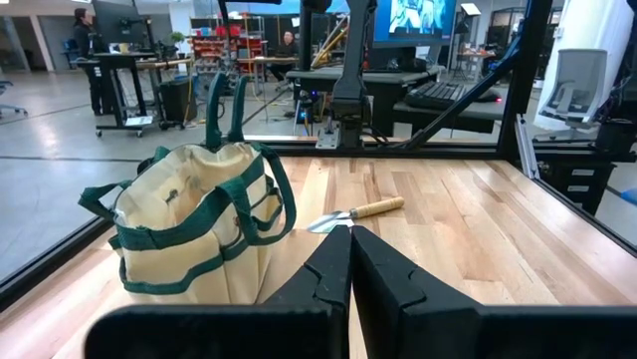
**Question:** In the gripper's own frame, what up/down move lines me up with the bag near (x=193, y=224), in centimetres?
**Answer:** down 5.2 centimetres

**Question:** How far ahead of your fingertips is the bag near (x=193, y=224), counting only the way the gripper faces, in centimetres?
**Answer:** 11.0 centimetres

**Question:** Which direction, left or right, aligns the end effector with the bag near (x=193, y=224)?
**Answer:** left

